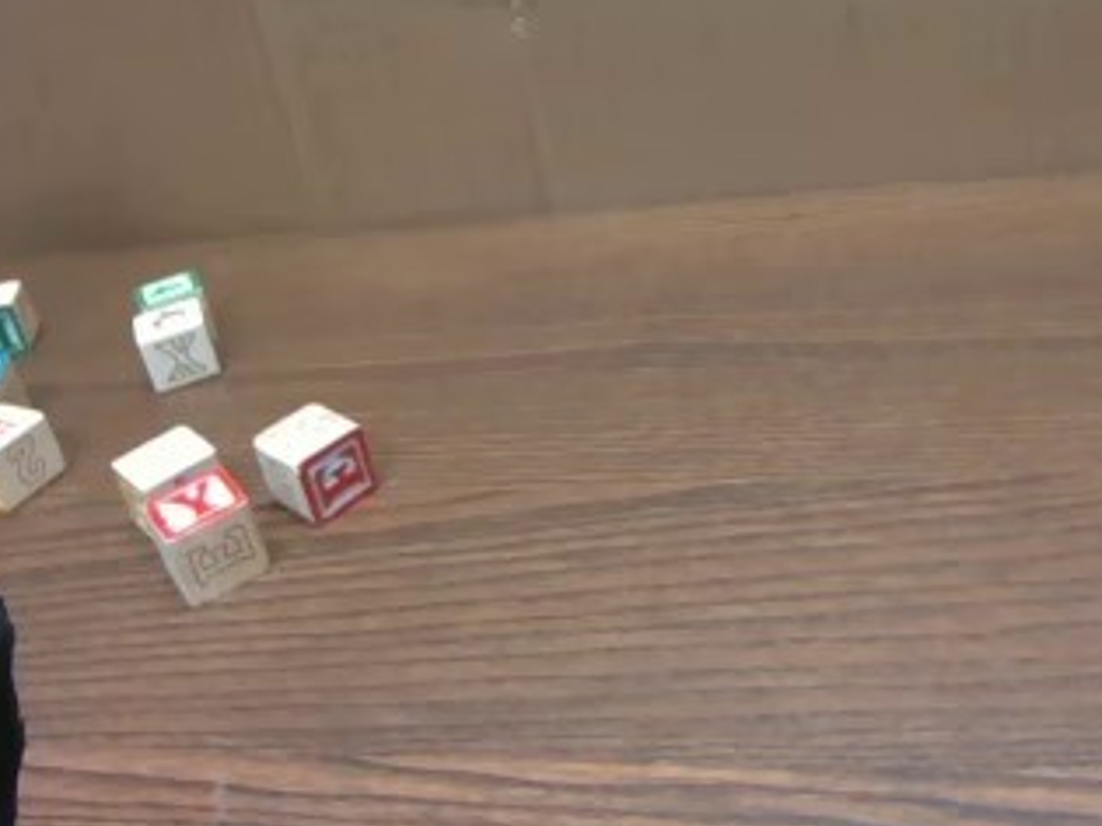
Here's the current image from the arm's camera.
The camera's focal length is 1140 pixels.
Quick check: is the pale cube at (316, 460) more than 9 centimeters wide? Yes or no? -> No.
what sideways direction should the pale cube at (316, 460) move in to be centred in the image horizontally? -> Right.
